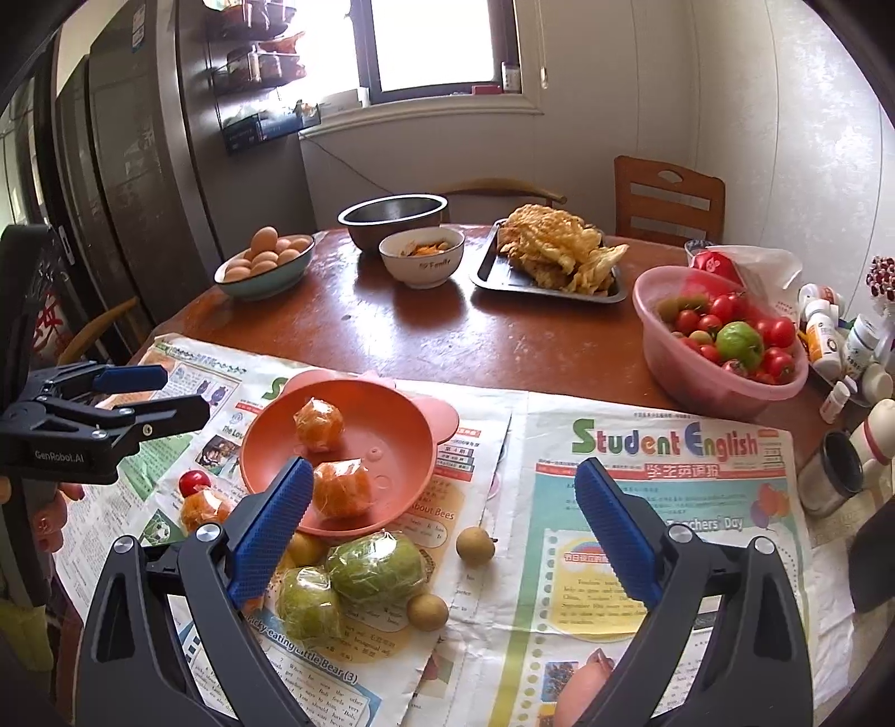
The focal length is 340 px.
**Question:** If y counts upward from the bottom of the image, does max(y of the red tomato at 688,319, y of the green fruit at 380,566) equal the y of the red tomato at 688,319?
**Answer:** Yes

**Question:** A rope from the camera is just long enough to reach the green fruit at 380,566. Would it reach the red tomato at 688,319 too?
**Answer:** No

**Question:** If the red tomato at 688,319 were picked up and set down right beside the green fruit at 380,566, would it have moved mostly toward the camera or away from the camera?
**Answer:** Toward the camera

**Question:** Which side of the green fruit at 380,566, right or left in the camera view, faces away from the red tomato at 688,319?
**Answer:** Left

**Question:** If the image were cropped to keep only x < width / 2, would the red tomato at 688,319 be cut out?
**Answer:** Yes

